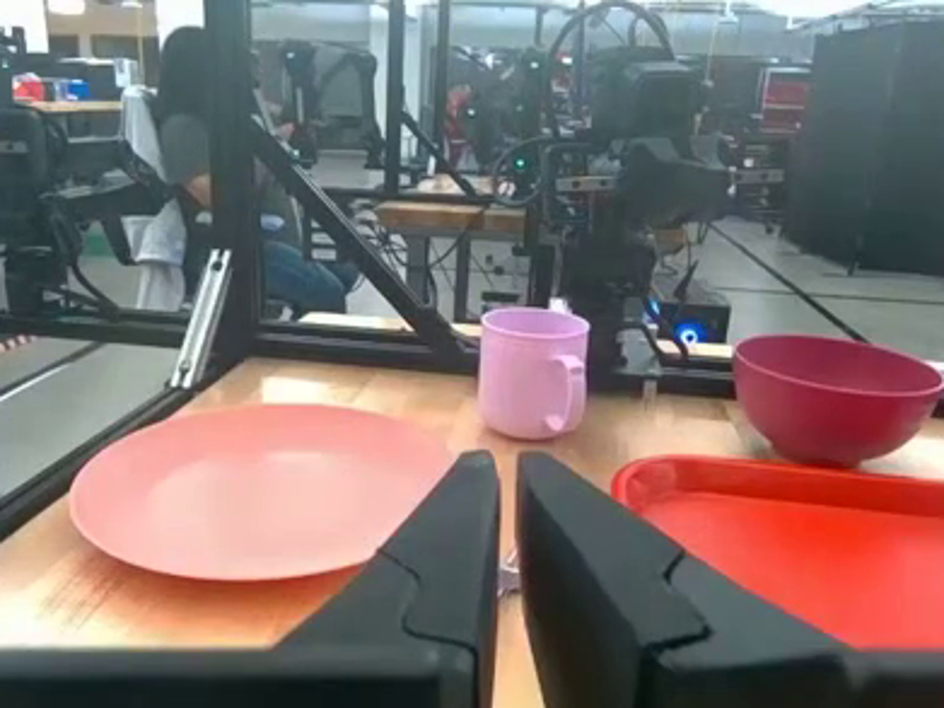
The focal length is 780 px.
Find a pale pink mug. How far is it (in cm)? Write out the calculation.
Pixel: (529, 337)
Edges: (481, 371), (583, 375)
Apparent span = sqrt((583 - 481)^2 + (375 - 371)^2) = 102 px
Real span ≈ 8.1 cm
Distance = focal length * real span / apparent span = 780 * 8.1 / 102 = 61.9 cm
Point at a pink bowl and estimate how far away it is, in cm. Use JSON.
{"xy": [836, 395], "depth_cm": 55.7}
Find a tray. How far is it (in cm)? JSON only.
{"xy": [911, 564], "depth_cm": 46.5}
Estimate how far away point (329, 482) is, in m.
0.55
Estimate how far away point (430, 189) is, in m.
2.62
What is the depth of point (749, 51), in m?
5.17
